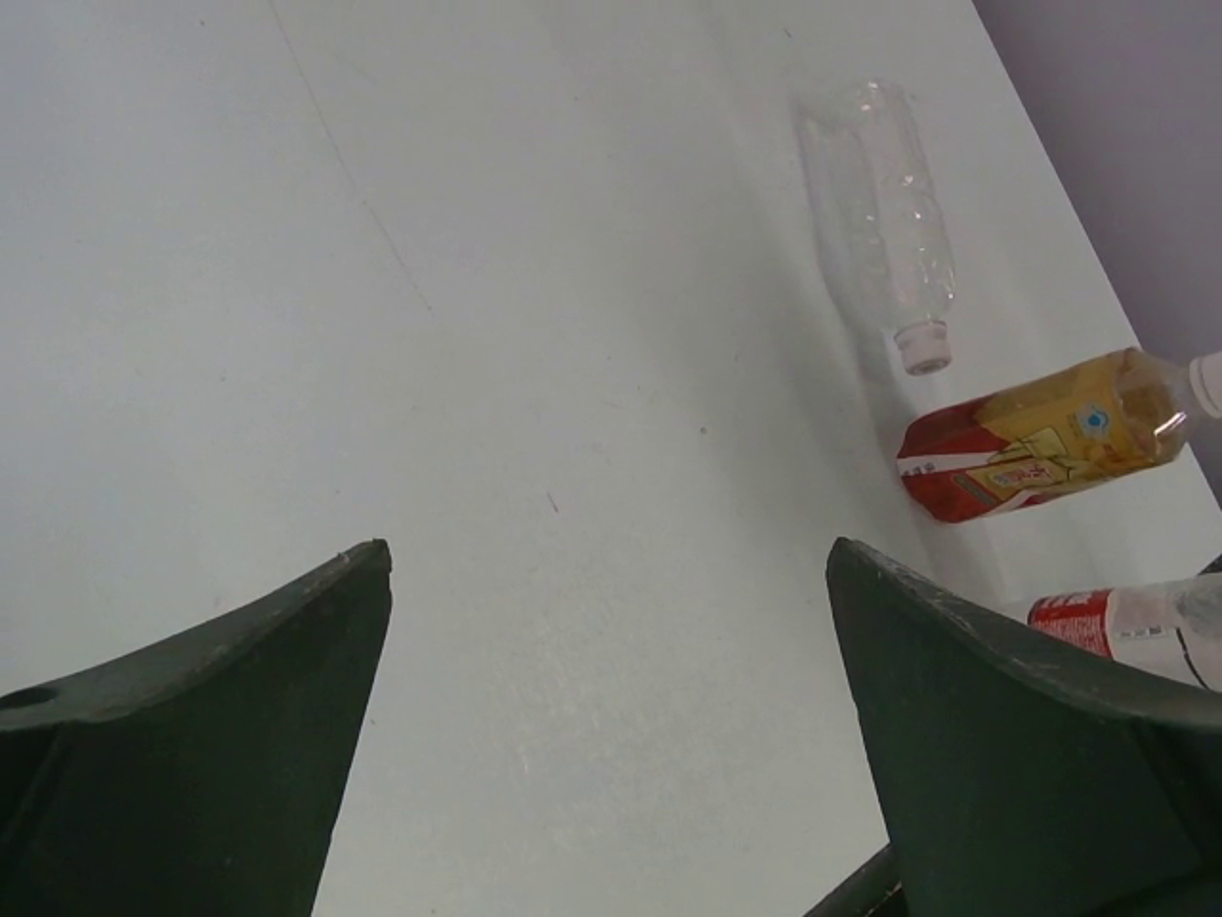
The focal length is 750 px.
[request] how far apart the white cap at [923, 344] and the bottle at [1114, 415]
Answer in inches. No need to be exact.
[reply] 5in.
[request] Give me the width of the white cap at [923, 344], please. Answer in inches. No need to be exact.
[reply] 1in.
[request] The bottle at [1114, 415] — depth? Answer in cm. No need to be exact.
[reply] 38cm.
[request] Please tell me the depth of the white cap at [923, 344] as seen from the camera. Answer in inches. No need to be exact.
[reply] 19in.
